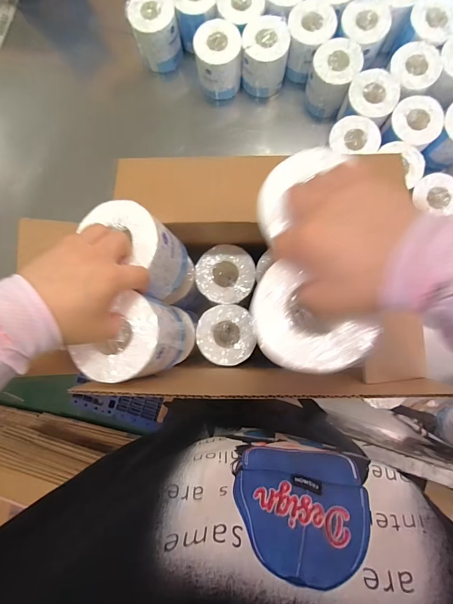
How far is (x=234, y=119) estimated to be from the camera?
879 mm

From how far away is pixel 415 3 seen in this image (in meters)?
0.638

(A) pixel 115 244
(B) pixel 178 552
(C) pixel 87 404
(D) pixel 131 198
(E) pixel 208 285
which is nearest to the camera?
(B) pixel 178 552

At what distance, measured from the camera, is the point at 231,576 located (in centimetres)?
16.9

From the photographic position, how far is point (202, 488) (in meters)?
0.215

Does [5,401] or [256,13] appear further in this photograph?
[5,401]

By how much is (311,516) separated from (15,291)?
0.868 ft

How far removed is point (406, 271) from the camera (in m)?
0.187

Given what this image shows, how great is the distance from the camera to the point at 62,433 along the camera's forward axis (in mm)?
1273

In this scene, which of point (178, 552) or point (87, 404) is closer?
point (178, 552)

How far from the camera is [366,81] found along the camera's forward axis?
2.074 ft

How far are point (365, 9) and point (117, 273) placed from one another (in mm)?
769

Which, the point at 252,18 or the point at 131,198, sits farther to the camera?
the point at 252,18

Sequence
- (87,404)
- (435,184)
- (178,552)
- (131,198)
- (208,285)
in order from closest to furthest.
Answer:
(178,552) → (131,198) → (208,285) → (435,184) → (87,404)

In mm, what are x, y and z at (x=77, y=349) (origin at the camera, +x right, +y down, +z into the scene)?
(-157, 50, 336)

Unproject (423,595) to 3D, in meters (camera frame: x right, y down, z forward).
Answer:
(0.108, 0.160, 0.174)

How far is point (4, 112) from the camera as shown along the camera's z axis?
3.218 feet

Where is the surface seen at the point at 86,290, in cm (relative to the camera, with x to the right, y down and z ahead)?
(-12.0, -0.9, 27.2)

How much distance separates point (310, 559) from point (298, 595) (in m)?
0.019

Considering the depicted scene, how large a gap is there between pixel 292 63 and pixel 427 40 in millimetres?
264

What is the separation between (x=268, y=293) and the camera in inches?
10.46

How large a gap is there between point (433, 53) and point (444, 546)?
0.828 m

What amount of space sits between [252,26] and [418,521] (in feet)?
2.770
